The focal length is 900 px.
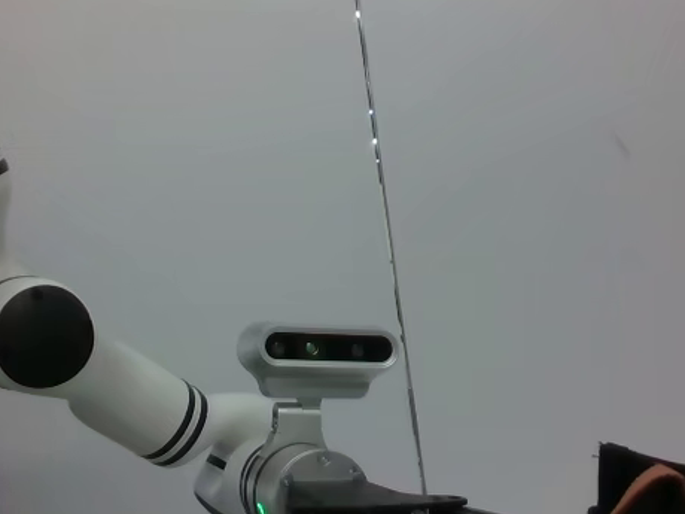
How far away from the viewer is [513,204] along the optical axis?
0.831m

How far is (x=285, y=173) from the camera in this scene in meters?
0.826

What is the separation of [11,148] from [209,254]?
0.665 ft

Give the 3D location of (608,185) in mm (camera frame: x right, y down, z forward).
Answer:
(241, -65, 832)

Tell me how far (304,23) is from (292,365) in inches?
15.57

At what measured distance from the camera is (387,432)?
82.9 centimetres

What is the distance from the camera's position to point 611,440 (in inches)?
32.65

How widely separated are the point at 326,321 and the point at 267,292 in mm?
61

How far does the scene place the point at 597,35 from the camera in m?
0.829

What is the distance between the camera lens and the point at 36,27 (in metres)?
0.817

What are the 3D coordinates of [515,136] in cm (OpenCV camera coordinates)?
(15.9, -11.1, 83.1)

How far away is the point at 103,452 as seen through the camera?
0.823 meters

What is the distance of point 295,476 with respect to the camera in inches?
20.87

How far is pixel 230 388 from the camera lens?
0.821 metres

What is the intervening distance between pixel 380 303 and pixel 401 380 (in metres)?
0.074

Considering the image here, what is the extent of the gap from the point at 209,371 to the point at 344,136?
0.249 metres

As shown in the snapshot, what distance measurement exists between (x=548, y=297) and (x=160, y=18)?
43.7 cm

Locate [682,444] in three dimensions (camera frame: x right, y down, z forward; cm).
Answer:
(30.5, 16.8, 82.8)
